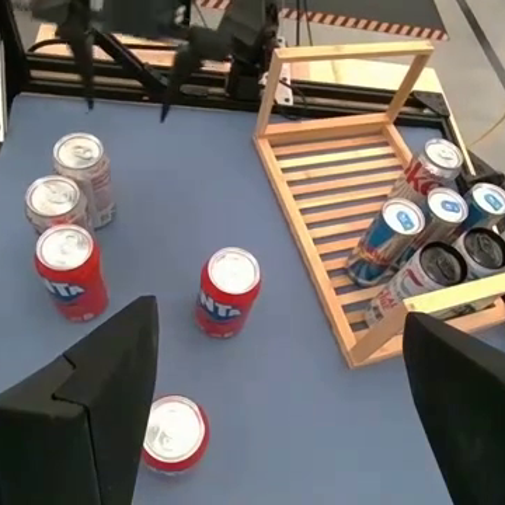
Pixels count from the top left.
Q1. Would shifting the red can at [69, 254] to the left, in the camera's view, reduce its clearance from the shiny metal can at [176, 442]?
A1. no

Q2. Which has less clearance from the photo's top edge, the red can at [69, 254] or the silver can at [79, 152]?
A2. the silver can

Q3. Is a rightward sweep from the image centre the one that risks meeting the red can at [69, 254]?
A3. no

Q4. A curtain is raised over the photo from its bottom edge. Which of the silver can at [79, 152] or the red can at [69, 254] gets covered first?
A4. the red can

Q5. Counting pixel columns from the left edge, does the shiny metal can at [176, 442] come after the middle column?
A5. no

